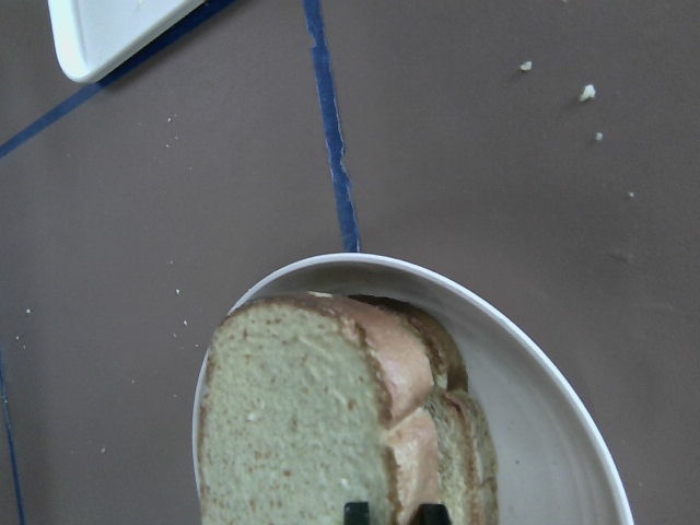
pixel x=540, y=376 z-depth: 178 mm
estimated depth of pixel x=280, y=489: 168 mm
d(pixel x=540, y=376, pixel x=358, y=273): 78 mm
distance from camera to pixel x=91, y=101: 346 mm
